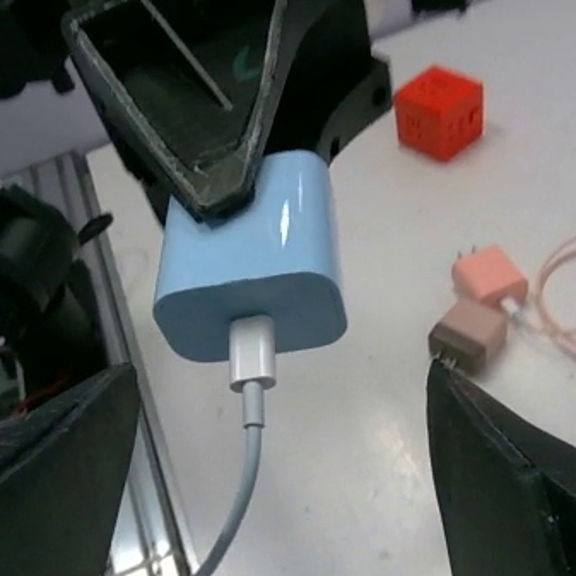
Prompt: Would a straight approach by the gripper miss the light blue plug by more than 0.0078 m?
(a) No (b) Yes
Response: b

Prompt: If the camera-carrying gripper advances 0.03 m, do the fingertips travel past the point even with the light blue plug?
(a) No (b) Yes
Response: b

